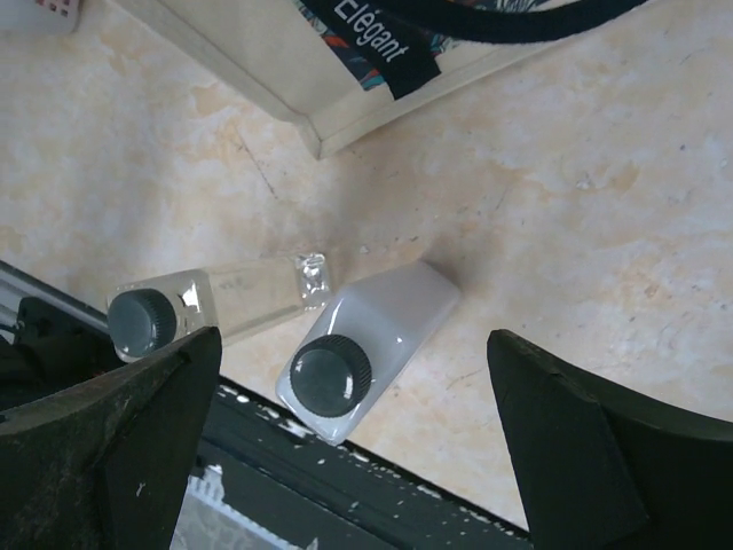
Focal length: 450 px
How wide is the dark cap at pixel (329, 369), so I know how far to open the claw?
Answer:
Looks like 1.5 inches.
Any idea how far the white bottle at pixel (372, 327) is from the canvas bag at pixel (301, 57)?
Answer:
Straight line: 6.3 inches.
